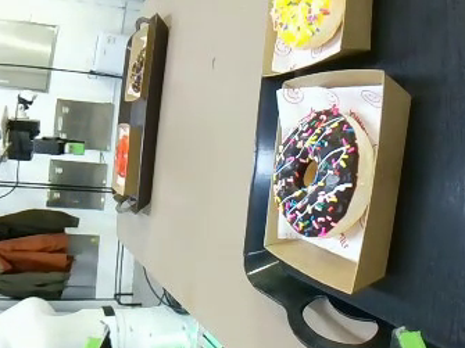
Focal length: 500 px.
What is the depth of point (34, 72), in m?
3.986
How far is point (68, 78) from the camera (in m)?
4.118
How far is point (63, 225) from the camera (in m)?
4.146
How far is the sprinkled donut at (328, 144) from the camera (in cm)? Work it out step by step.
True span ≈ 9.0 cm
Edges: (318, 235), (327, 109)
Span in the image = sqrt((327 - 318)^2 + (235 - 109)^2) = 126 px
Distance from the camera = focal length * true span / span in the image = 500 * 9.0 / 126 = 35.7 cm
